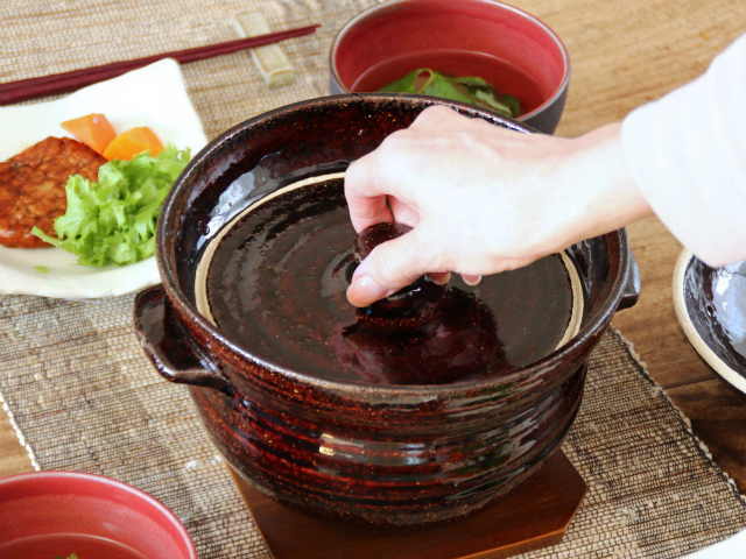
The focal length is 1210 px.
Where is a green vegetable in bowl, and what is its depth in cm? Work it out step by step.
Position in the image: (117, 209)
Opposite edges: (68, 250), (188, 149)
Span in pixels = sqrt((188 - 68)**2 + (250 - 149)**2) = 157 px
Physical span ~ 8.6 cm
Depth = focal length * physical span / span in pixels = 1210 * 8.6 / 157 = 66.3 cm
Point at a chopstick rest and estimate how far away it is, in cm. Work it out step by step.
Position in the image: (267, 52)
Opposite edges: (245, 13), (284, 84)
Span in pixels = sqrt((284 - 245)**2 + (84 - 13)**2) = 81 px
Physical span ~ 5.3 cm
Depth = focal length * physical span / span in pixels = 1210 * 5.3 / 81 = 79.2 cm
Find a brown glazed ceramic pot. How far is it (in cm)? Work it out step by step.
Position in the image: (338, 416)
Opposite edges: (170, 196), (516, 482)
Span in pixels = sqrt((516 - 170)**2 + (482 - 196)**2) = 449 px
Physical span ~ 17.7 cm
Depth = focal length * physical span / span in pixels = 1210 * 17.7 / 449 = 47.7 cm
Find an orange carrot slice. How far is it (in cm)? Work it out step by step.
Position in the image: (133, 143)
Opposite edges: (104, 151), (157, 139)
Span in pixels = sqrt((157 - 104)**2 + (151 - 139)**2) = 54 px
Physical span ~ 3.3 cm
Depth = focal length * physical span / span in pixels = 1210 * 3.3 / 54 = 73.9 cm
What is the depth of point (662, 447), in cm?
58.7
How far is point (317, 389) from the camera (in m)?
0.44
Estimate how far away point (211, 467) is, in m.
0.57
